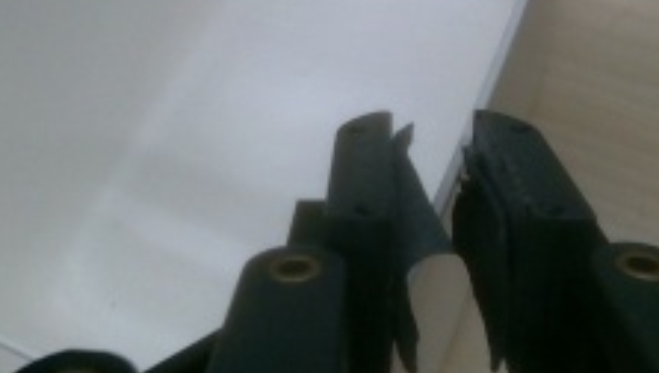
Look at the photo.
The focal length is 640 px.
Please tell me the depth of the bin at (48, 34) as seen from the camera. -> 10.1 inches
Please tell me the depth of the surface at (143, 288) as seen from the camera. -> 10.5 inches
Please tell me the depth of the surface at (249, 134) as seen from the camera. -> 11.4 inches
